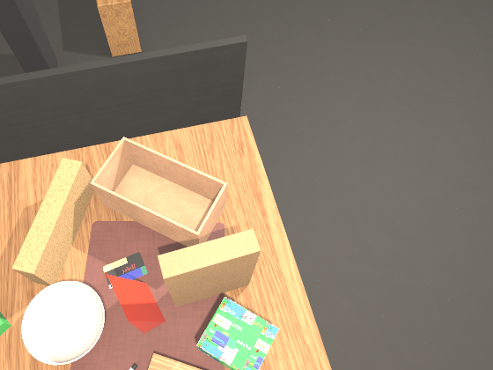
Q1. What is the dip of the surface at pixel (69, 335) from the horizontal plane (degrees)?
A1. 0

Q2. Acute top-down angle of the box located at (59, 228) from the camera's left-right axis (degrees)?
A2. 79

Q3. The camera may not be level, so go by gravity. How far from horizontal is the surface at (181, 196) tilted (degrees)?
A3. 0

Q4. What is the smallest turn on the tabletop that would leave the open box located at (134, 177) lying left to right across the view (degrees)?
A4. 25

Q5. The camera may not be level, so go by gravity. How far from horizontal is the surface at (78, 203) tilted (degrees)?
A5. 90

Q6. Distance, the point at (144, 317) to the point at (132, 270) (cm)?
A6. 16

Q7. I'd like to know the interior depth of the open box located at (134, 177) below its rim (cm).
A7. 10

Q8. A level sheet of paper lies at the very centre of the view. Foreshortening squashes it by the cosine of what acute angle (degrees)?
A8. 28

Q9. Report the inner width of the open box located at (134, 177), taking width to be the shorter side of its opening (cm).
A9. 12

